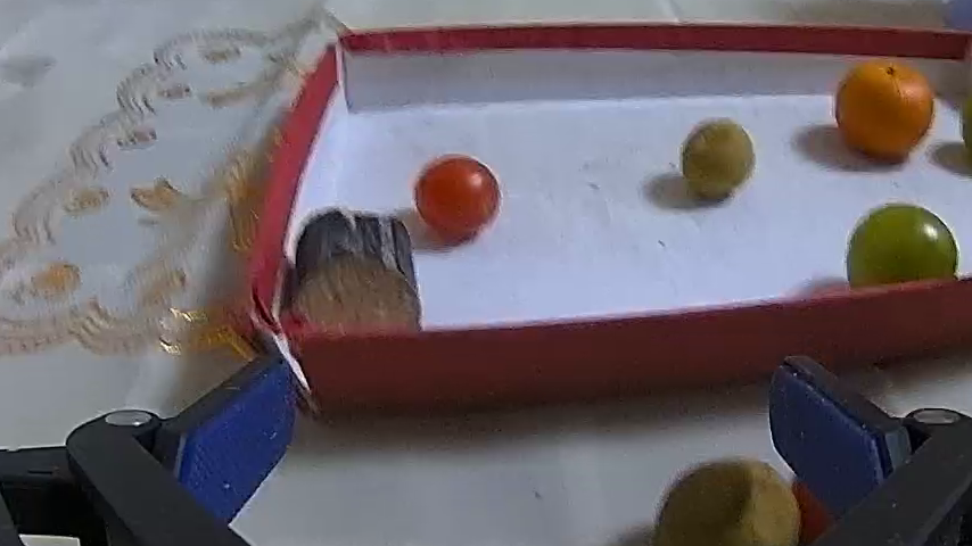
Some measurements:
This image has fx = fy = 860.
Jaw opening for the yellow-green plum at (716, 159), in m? 0.027 metres
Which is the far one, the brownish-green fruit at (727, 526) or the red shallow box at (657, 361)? the red shallow box
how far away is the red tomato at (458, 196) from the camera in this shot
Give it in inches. 10.5 inches
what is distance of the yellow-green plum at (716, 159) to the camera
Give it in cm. 29.4 centimetres
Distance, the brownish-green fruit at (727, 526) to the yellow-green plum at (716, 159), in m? 0.161 metres
